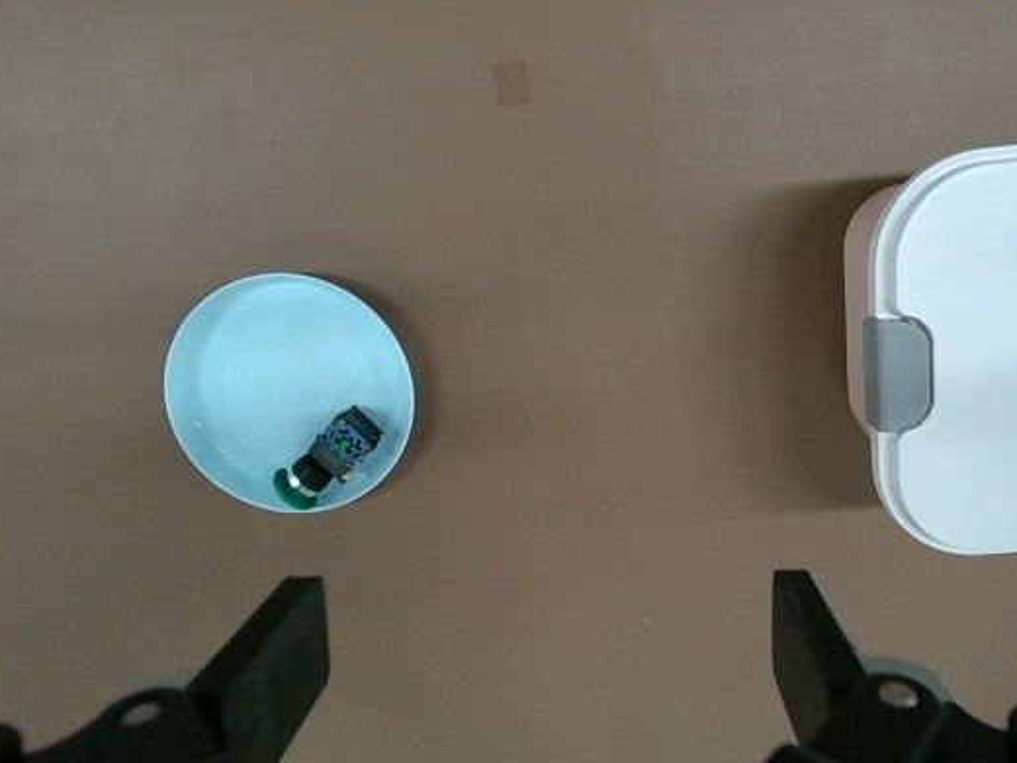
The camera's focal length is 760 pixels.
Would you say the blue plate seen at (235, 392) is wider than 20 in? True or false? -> False.
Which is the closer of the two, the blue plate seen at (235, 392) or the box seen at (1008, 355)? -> the box
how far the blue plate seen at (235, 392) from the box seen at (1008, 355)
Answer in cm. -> Roughly 53.3 cm in a straight line.
